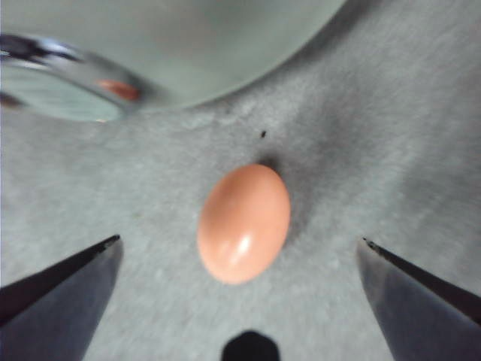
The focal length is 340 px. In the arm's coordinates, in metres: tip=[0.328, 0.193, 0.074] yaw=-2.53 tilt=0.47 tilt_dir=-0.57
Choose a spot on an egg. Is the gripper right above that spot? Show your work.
Egg: pixel (245, 222)
Where the gripper would land: (252, 240)
Offset right in the picture ≈ -0.003 m
Offset up in the picture ≈ 0.008 m
Picture right, in the arm's axes = (cos(yaw), sin(yaw)) = (cos(-2.53), sin(-2.53)) = (-0.819, -0.574)
Picture up, in the arm's axes = (-sin(yaw), cos(yaw)) = (0.574, -0.819)
Move = offset right × picture right + offset up × picture up = -0.003 × (-0.819, -0.574) + 0.008 × (0.574, -0.819) = (0.007, -0.005) m
Goal = tip + move = (0.328, 0.193) + (0.007, -0.005) = (0.335, 0.188) m
Length of the move = √(0.007² + (-0.005)²) = 0.009 m
Lined up (within 0.02 m)? 0.009 < 0.02, so yes
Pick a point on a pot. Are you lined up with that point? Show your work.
Pot: pixel (225, 46)
Where the gripper would land: (252, 240)
Offset right in the picture ≈ -0.002 m
Offset up in the picture ≈ 0.067 m
Picture right, in the arm's axes = (cos(yaw), sin(yaw)) = (cos(-2.53), sin(-2.53)) = (-0.819, -0.574)
Picture up, in the arm's axes = (-sin(yaw), cos(yaw)) = (0.574, -0.819)
Move = offset right × picture right + offset up × picture up = -0.002 × (-0.819, -0.574) + 0.067 × (0.574, -0.819) = (0.040, -0.054) m
Goal = tip + move = (0.328, 0.193) + (0.040, -0.054) = (0.368, 0.139) m
Length of the move = √(0.040² + (-0.054)²) = 0.067 m
Lined up (within 0.02 m)? 0.067 ≥ 0.02, so no
